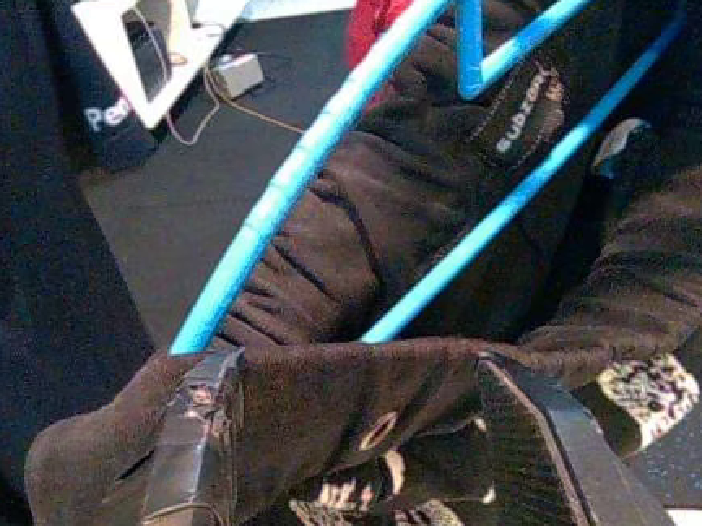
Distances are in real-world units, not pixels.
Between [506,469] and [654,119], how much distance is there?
17.0 centimetres

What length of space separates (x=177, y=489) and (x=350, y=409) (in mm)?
62

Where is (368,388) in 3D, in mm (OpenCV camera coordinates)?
(3, 25, 130)

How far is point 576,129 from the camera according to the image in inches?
8.66

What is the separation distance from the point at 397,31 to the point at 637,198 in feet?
0.373

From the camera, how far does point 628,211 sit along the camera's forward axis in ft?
0.711

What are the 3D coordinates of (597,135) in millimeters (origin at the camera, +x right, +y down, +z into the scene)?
(83, -43, 230)

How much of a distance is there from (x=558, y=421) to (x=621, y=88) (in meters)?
0.167

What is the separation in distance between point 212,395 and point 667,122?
18.9 cm

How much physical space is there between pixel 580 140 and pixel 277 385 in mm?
147

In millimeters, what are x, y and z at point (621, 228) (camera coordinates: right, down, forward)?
(85, -11, 216)

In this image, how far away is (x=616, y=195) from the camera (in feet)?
0.732

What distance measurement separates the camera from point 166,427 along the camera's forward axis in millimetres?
84

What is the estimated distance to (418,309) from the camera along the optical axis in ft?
0.620

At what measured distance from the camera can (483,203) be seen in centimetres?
20.8

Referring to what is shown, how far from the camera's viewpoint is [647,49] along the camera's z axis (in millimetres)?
220

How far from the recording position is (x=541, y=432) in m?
0.084

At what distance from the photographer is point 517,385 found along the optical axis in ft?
0.312
